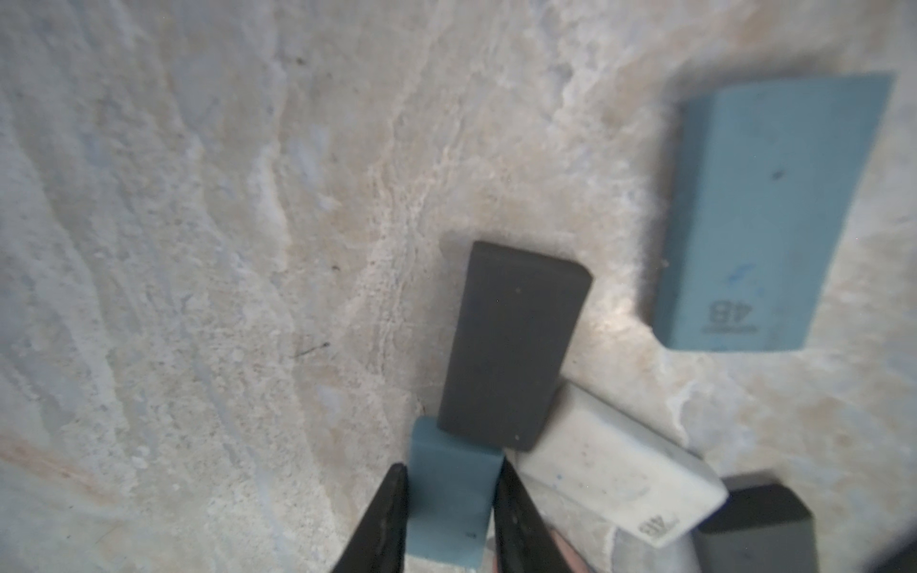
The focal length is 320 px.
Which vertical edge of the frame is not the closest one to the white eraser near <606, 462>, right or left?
left
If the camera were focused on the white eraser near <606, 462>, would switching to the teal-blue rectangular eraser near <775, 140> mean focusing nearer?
yes
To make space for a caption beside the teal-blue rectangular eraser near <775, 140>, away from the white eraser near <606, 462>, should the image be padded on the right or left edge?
right
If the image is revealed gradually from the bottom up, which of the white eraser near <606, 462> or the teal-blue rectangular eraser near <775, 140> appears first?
the white eraser
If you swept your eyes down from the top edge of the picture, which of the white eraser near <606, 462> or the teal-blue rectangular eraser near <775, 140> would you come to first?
the teal-blue rectangular eraser
